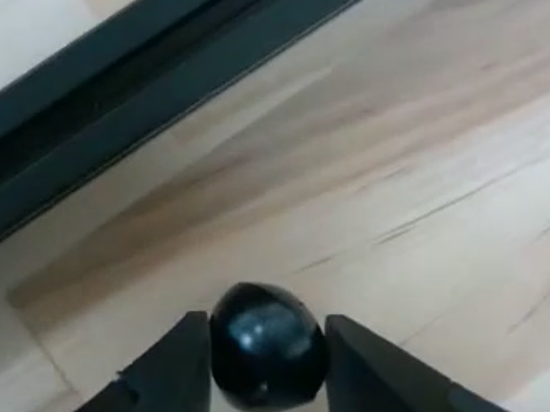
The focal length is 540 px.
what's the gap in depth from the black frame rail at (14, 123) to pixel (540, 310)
0.03 m.
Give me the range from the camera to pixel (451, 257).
0.13 m.
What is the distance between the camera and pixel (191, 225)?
0.12 m.
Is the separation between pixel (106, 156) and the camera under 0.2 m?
Yes.
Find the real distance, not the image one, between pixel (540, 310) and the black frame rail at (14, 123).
0.13 m.
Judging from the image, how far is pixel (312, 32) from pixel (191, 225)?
0.05 m.
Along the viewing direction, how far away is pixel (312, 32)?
0.12 m.
